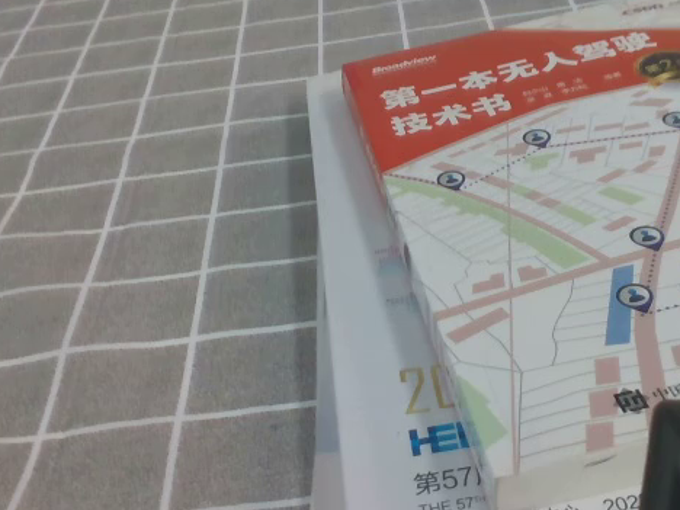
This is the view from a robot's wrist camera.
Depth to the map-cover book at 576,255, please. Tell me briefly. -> Roughly 28.3 cm.
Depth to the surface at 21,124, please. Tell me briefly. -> Roughly 49.4 cm.
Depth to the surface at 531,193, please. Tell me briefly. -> Roughly 31.2 cm.
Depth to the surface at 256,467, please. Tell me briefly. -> Roughly 28.2 cm.
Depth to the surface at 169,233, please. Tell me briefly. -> Roughly 39.2 cm.
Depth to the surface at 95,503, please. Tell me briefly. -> Roughly 28.2 cm.
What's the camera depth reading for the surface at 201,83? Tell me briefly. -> About 49.9 cm.
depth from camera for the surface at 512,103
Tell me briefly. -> 36.0 cm or so.
